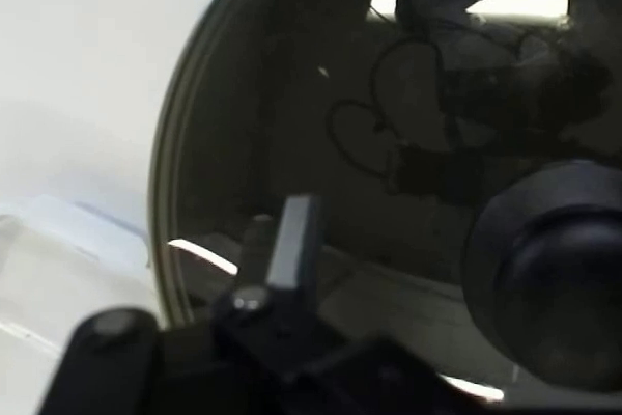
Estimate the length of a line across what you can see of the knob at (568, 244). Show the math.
Physical size: about 5.7 cm
Endpoints: (552, 163), (599, 392)
Size in the image = sqrt((599 - 552)^2 + (392 - 163)^2) = 234 px
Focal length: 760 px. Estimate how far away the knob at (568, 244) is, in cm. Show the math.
Depth = focal length * physical size / size in the image = 760 * 5.7 / 234 = 18.5 cm
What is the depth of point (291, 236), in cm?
13.8
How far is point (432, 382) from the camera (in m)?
0.092
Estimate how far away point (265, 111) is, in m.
0.248
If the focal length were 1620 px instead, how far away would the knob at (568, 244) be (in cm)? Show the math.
Depth = focal length * physical size / size in the image = 1620 * 5.7 / 234 = 39.5 cm
